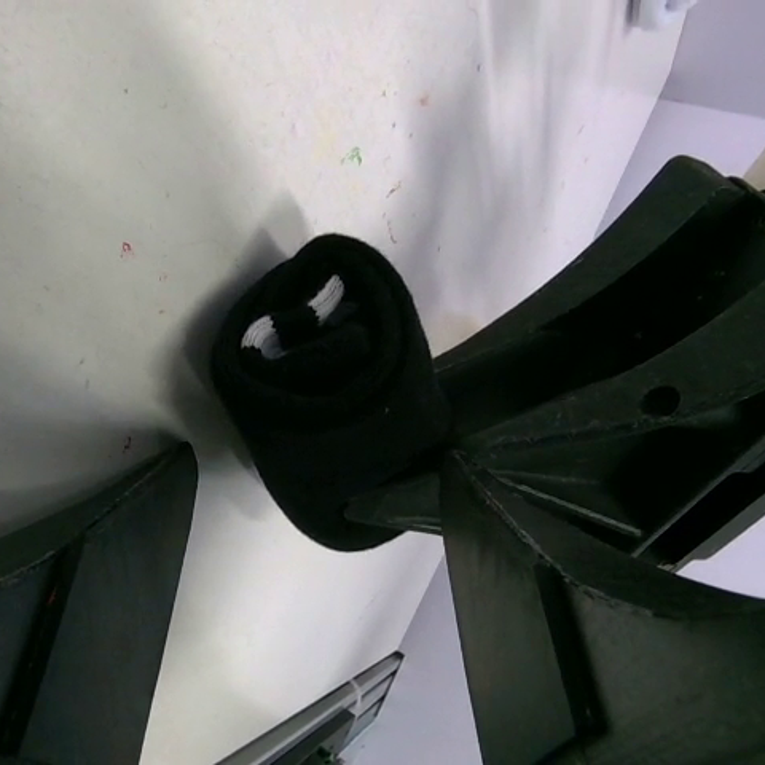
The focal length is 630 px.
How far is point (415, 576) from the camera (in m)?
0.543
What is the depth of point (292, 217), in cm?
15.1
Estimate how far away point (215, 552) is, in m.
0.188
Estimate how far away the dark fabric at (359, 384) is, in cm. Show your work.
Real size ≈ 4.0 cm
Edges: (248, 443), (427, 350)
Size in pixels = sqrt((427 - 248)^2 + (443 - 350)^2) = 202 px
Distance = focal length * real size / size in pixels = 630 * 4.0 / 202 = 12.5 cm
